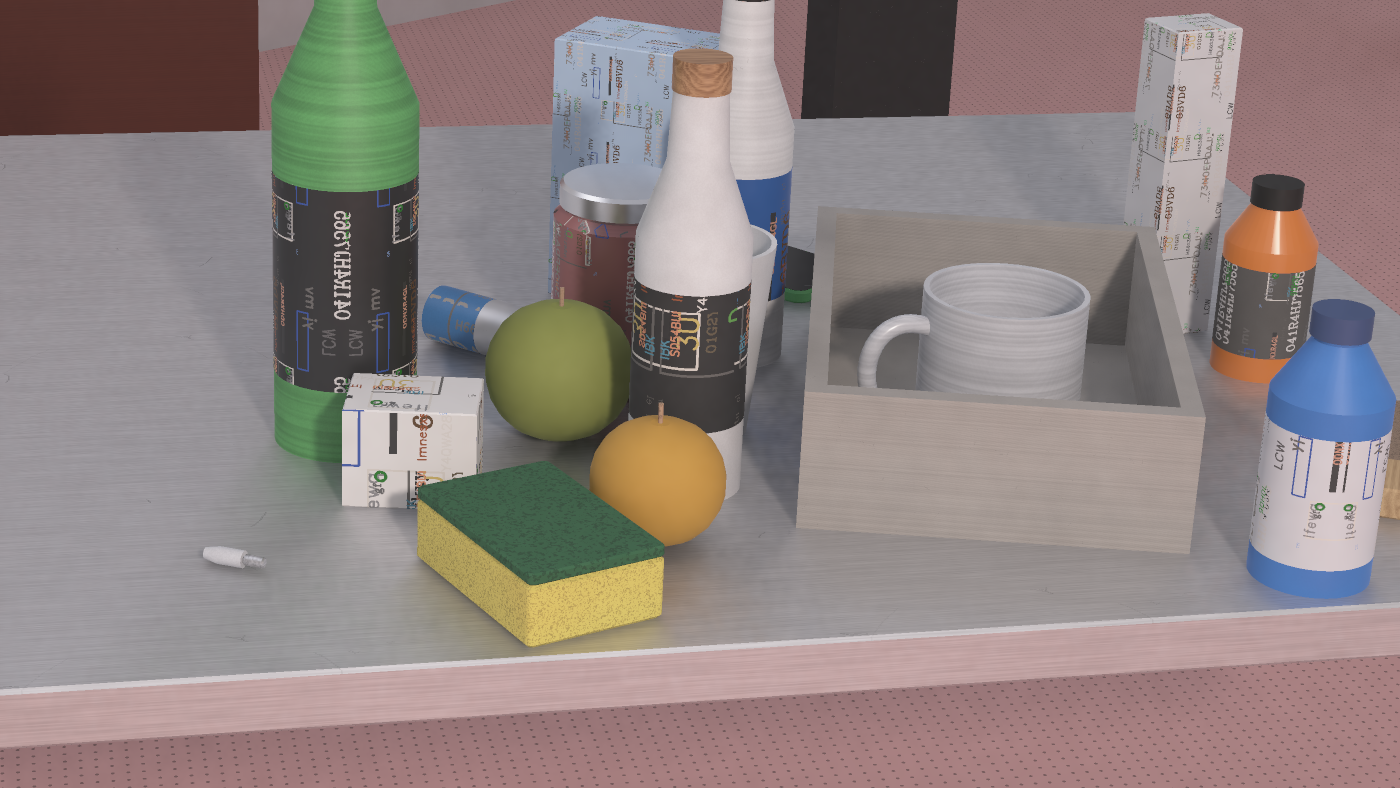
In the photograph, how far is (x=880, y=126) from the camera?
2.155 metres

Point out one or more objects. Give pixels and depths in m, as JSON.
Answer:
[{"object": "sponge", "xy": [540, 552], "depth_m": 1.348}, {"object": "battery", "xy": [464, 318], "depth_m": 1.670}]

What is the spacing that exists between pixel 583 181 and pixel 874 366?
0.657 feet

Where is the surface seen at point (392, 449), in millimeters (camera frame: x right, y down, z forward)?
(-155, 28, 1466)

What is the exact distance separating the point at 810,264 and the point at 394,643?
1.878 ft

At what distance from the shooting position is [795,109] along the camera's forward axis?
4.358 metres

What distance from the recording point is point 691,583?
141.3 centimetres

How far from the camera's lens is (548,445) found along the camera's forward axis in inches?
61.59

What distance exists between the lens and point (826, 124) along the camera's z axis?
7.065 feet

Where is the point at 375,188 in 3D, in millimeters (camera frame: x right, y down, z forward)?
(-165, -105, 1478)

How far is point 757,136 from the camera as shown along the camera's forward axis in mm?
1631

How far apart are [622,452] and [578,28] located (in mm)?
412

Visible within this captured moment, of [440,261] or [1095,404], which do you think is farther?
[440,261]

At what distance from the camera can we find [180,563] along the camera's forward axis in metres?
1.408

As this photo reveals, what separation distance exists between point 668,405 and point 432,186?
0.540 metres

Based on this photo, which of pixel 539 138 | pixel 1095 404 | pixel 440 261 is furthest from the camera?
pixel 539 138

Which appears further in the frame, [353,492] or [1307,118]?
[1307,118]

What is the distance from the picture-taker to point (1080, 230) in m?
1.714
